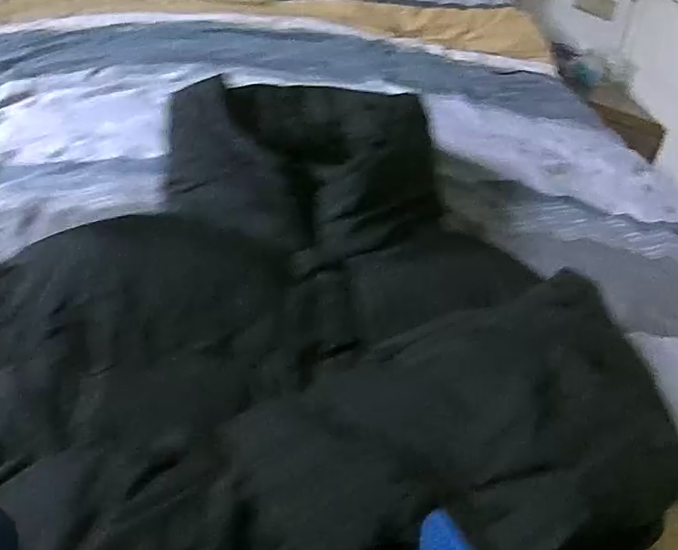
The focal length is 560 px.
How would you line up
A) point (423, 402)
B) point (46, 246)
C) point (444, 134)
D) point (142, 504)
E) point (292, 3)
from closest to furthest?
point (142, 504) < point (423, 402) < point (46, 246) < point (444, 134) < point (292, 3)

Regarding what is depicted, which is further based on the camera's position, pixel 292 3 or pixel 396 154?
pixel 292 3

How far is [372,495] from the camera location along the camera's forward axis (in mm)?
265

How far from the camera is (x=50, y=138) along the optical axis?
0.612m

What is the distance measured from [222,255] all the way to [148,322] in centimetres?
8.4

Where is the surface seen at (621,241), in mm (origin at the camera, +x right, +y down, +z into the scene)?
(355, -51, 637)

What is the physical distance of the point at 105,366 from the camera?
33.0 centimetres

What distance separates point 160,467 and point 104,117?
55.1cm

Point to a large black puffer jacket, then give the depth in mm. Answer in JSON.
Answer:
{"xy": [190, 398], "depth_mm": 325}

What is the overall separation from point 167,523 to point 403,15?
1.318m

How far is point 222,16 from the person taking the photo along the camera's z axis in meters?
1.134

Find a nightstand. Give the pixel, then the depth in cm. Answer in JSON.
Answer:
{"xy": [629, 125], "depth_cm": 159.6}

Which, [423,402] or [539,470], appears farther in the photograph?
[423,402]

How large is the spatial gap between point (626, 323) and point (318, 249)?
0.313 meters

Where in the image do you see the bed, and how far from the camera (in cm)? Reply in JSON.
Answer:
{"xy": [64, 105], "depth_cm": 69.2}

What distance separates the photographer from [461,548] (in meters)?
0.094

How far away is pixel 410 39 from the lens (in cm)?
122.4

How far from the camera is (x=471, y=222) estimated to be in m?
0.587

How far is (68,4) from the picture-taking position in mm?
1118

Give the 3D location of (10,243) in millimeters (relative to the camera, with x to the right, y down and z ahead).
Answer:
(-294, -36, 449)
